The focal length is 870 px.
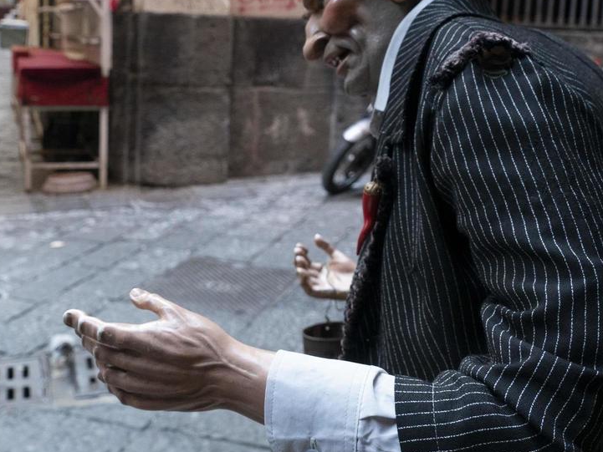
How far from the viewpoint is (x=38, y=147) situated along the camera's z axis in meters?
8.48

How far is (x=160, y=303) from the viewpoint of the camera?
3.45ft

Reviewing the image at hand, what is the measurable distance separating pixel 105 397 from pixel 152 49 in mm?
4028

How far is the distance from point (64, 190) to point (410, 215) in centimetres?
591

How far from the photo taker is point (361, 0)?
4.26 feet

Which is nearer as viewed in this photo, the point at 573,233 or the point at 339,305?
the point at 573,233

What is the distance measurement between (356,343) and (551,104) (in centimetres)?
50

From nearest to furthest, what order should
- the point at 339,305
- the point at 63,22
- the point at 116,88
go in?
the point at 339,305 → the point at 116,88 → the point at 63,22

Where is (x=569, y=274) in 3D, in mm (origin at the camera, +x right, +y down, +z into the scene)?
(270, 48, 911)

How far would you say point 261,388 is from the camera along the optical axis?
1037 millimetres

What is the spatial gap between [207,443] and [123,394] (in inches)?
76.5

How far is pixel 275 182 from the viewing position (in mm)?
7212

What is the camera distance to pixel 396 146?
3.76 ft

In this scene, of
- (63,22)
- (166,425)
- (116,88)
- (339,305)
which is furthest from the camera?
(63,22)

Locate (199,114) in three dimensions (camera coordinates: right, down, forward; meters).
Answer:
(-0.82, -0.90, 6.91)

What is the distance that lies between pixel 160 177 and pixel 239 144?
29.5 inches

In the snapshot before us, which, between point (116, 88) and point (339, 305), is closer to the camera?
point (339, 305)

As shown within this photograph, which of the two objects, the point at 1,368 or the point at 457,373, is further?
the point at 1,368

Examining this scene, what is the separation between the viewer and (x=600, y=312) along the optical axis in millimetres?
910

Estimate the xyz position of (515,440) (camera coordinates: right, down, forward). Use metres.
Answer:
(0.22, 0.22, 0.93)

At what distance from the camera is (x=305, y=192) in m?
6.91

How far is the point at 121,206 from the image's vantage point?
6315 mm

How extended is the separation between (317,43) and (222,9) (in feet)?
18.6
